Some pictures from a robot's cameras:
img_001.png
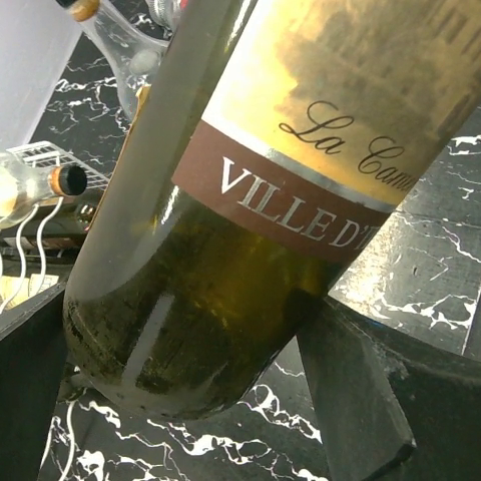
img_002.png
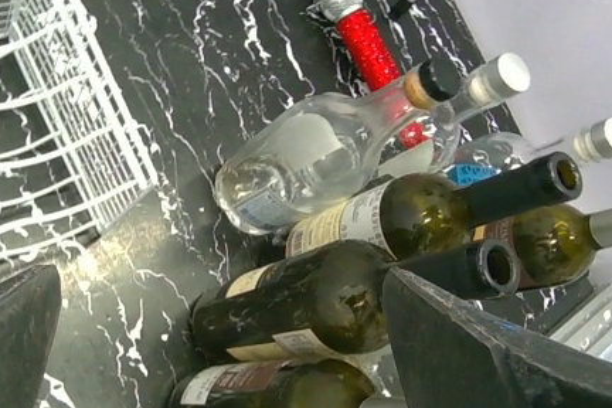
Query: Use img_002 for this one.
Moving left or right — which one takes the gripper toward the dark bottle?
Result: Right.
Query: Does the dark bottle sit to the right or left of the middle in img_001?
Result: Left.
